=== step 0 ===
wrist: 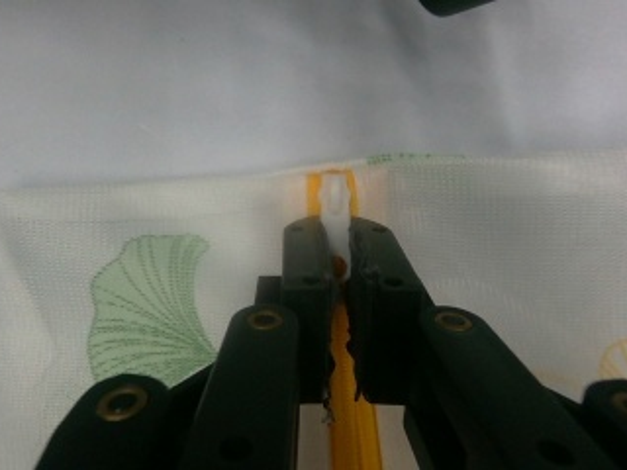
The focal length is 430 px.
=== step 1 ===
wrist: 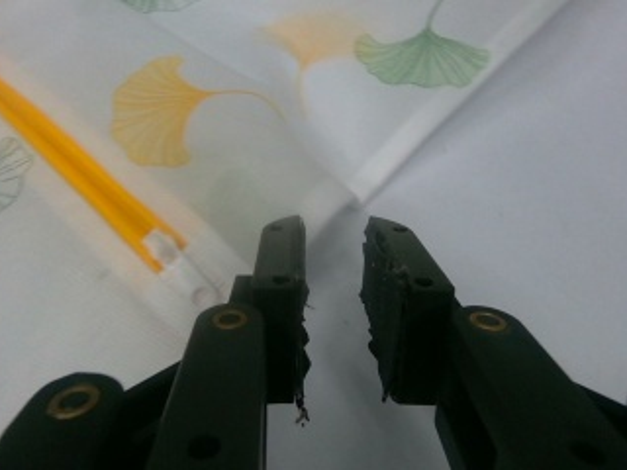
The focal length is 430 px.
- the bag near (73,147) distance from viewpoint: 15.4 cm
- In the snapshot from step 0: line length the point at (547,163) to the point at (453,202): 4.4 cm
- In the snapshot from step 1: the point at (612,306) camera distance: 15.3 cm
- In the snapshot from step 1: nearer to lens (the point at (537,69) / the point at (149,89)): the point at (149,89)
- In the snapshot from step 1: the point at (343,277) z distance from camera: 14.2 cm
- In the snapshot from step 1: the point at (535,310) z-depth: 14.9 cm
